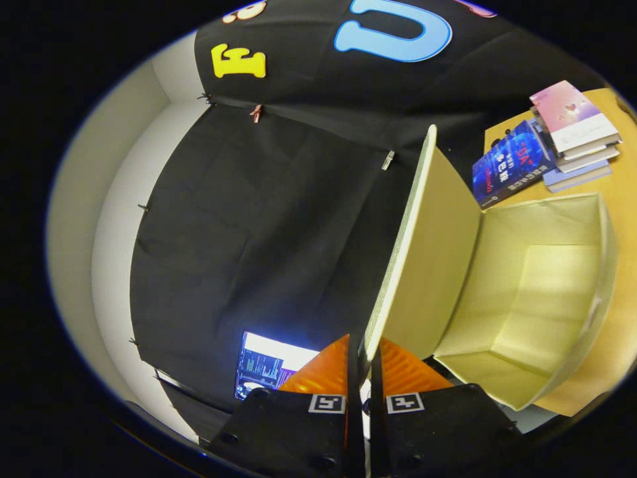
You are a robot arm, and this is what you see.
Q: Which of the surface at (236, 245) or the surface at (519, 194) is the shorter distance from the camera?
Options: the surface at (236, 245) | the surface at (519, 194)
A: the surface at (519, 194)
Q: What's the depth to the surface at (337, 306)?
Options: 186.2cm | 85.0cm
A: 85.0cm
Q: Calculate the distance from the surface at (361, 291) to the surface at (321, 287).
Options: 16.5cm | 9.4cm
A: 16.5cm
